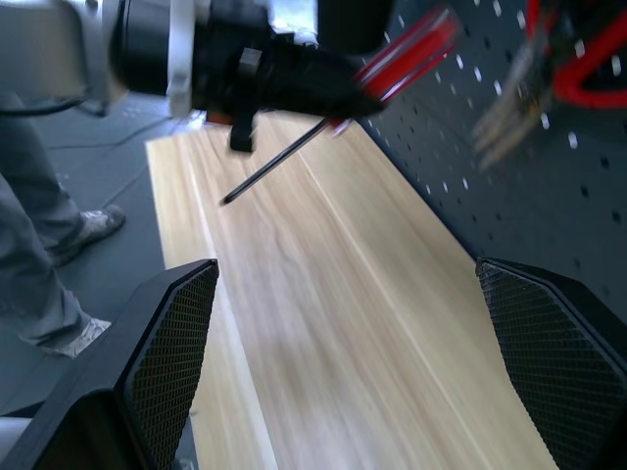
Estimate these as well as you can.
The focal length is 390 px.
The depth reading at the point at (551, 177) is 25.4cm.
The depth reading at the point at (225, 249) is 40.4cm.
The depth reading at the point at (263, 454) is 28.2cm.
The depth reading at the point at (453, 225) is 39.3cm.
